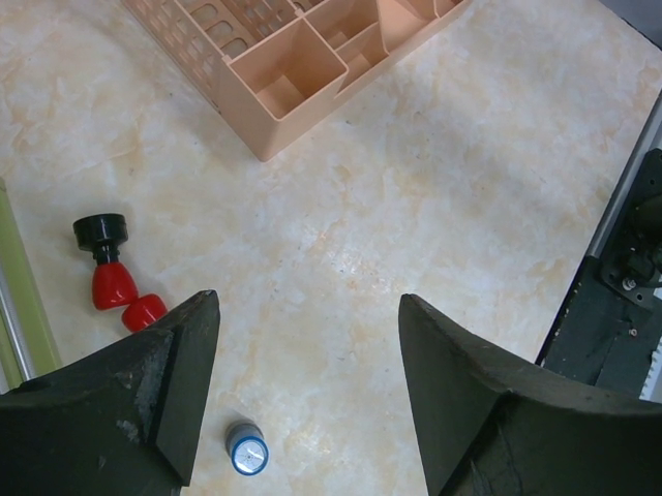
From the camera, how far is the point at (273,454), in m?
0.388
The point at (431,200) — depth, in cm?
48.1
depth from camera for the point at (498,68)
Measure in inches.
21.3
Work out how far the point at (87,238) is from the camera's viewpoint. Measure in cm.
34.7
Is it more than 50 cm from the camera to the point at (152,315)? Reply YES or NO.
NO.
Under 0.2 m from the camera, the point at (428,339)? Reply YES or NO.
YES.
